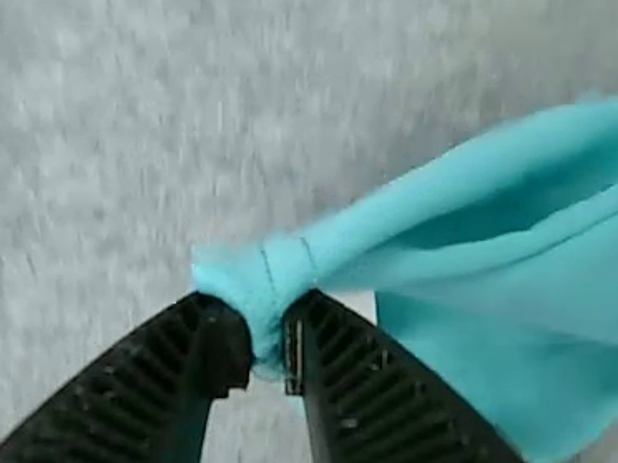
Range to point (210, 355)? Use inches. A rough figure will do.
5 inches
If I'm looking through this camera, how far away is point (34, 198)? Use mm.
306 millimetres
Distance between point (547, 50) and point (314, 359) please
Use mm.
252 millimetres
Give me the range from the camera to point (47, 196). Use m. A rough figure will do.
0.31 metres
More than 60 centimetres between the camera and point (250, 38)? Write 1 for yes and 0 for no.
0
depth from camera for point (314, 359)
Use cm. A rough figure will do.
11 centimetres
